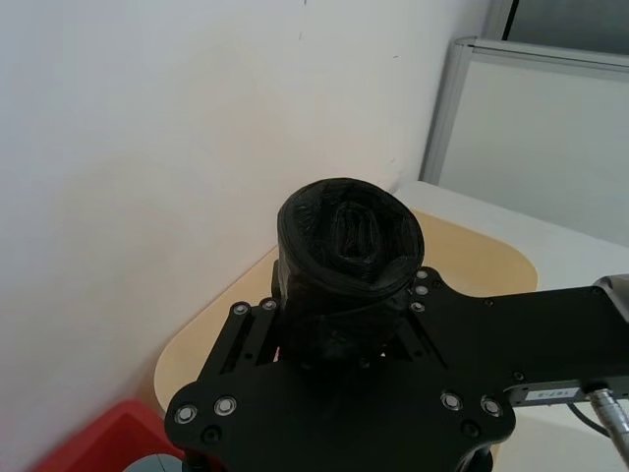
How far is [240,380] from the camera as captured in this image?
123 millimetres

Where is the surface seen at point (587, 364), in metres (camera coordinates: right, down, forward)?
(0.101, 0.047, 0.141)

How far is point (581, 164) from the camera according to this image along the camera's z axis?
637 millimetres

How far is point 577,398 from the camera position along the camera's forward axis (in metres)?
0.151

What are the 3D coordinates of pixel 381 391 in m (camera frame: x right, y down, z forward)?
(0.021, 0.048, 0.119)

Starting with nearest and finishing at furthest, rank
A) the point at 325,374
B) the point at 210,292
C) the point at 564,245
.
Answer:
the point at 325,374, the point at 210,292, the point at 564,245

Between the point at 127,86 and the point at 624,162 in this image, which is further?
the point at 624,162

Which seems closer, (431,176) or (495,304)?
(495,304)

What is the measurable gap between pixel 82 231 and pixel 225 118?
0.124 meters

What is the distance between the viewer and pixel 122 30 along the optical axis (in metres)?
0.197

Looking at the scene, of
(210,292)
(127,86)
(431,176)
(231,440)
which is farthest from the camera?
(431,176)

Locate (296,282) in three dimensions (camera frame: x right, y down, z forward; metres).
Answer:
(-0.005, 0.013, 0.111)

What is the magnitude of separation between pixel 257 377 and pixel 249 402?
1.0cm

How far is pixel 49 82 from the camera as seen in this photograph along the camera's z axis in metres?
0.178

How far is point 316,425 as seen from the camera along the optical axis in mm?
110

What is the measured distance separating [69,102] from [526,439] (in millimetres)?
472

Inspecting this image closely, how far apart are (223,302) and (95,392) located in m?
0.127

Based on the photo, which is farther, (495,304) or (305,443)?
(495,304)

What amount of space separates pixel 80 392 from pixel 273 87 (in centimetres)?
26.6

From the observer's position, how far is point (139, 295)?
276mm

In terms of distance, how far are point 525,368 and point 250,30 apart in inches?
10.30

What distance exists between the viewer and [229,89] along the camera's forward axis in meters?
0.274

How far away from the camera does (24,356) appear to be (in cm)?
21.6
